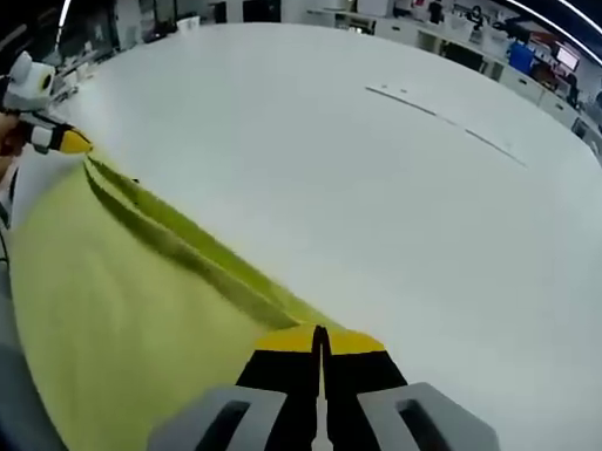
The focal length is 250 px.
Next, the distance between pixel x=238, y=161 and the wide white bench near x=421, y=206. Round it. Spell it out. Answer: Seventeen centimetres
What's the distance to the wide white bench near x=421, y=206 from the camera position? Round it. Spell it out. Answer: Twenty centimetres
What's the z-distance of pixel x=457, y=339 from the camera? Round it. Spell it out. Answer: Thirteen centimetres
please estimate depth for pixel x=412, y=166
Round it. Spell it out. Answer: Twenty-three centimetres
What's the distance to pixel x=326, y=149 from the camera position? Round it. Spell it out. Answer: Twenty-four centimetres
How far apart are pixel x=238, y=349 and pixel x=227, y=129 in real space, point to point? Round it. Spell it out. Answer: Twenty-three centimetres
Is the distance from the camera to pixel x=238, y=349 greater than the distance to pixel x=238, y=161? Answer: No
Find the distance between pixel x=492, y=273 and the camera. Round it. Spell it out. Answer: Fifteen centimetres
